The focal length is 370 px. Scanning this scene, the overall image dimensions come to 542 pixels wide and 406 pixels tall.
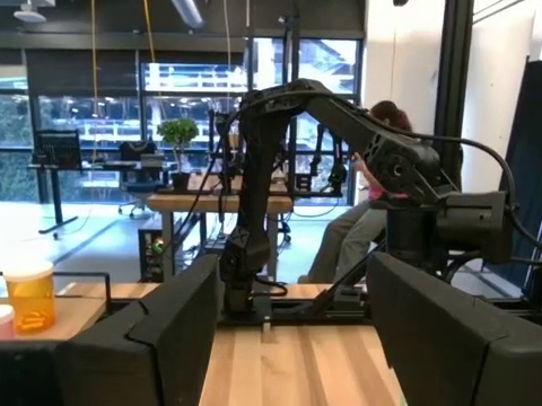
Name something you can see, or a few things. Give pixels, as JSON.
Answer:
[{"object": "person", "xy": [382, 122]}]

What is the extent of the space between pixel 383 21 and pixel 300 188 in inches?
95.58

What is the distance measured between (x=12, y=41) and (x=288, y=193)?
3.777 metres

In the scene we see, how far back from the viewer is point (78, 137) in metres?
3.829

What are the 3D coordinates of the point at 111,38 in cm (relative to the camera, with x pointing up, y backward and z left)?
(179.0, -391.9, 174.5)

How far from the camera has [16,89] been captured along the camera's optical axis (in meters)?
3.922

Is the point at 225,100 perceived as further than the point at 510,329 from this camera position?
Yes

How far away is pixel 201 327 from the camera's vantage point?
8.5cm

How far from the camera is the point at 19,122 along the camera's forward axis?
3.981m

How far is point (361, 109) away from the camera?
48.1 cm

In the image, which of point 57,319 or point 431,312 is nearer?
point 431,312

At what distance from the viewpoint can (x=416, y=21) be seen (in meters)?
3.745

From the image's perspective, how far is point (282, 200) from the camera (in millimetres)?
1930

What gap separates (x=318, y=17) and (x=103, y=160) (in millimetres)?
2881

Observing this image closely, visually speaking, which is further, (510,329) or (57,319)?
(57,319)

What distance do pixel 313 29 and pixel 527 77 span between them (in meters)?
2.096

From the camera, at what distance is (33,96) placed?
155.38 inches

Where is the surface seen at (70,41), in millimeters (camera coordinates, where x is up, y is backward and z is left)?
(1754, -3871, 2173)
